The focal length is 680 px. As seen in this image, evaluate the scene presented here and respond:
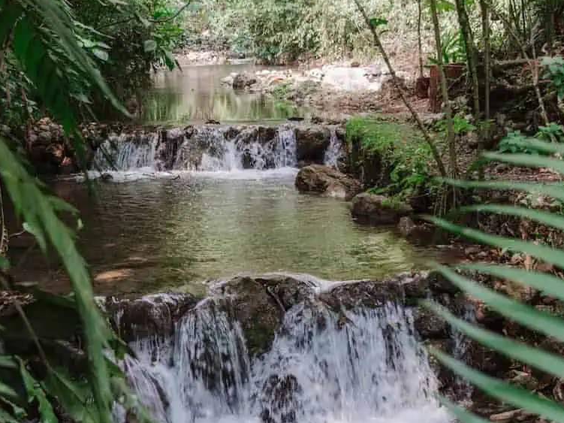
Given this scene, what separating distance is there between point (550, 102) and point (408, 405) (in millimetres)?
2963

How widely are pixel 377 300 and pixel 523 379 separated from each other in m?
1.14

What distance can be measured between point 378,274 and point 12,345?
4.50m

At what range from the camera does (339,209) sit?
291 inches

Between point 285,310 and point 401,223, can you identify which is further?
point 401,223

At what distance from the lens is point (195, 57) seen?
25.9 metres

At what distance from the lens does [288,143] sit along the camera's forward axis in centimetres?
974

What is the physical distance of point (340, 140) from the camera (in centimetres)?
945

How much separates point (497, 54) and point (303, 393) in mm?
4404

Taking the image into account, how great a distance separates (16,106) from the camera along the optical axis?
508 centimetres

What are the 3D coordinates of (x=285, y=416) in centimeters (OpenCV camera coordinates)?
(2, 143, 483)

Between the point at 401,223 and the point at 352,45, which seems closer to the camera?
the point at 401,223

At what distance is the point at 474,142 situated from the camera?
6.86m

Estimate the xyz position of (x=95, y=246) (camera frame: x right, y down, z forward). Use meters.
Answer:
(-1.71, 0.32, 6.20)

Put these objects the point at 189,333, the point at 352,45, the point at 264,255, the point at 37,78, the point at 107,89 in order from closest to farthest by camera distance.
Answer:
the point at 107,89
the point at 37,78
the point at 189,333
the point at 264,255
the point at 352,45

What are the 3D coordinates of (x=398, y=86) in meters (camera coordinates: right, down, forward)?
(1.01, -1.08, 5.87)

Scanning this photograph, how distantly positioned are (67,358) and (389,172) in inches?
261

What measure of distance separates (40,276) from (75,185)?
11.7ft

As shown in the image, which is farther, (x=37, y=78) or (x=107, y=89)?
(x=37, y=78)

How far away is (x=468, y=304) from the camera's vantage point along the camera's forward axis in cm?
512

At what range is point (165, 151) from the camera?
9.92m

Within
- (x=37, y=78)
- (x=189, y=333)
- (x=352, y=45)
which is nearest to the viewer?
(x=37, y=78)

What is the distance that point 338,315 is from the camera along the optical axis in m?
4.98
